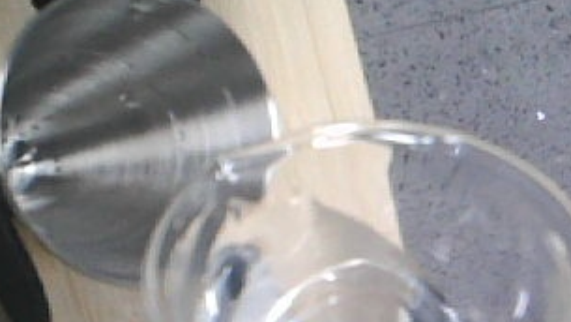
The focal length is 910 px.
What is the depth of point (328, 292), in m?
0.128
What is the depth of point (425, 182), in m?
0.123
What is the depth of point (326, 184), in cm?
11.9
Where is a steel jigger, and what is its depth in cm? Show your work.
Location: (126, 87)
Edges: (19, 219), (212, 15)
Span in pixels = √((212 - 19)² + (219 - 15)²) = 281 px
Real span ≈ 4.3 cm
Depth = focal length × real span / span in pixels = 910 × 4.3 / 281 = 13.9 cm
